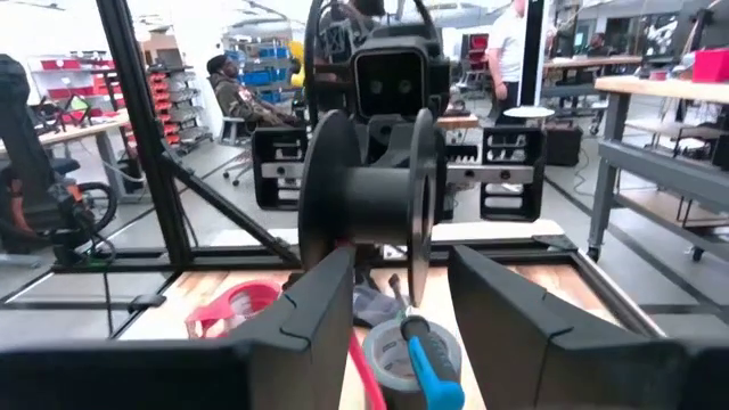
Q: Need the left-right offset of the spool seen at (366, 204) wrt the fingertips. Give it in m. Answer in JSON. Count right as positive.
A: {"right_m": -0.009}
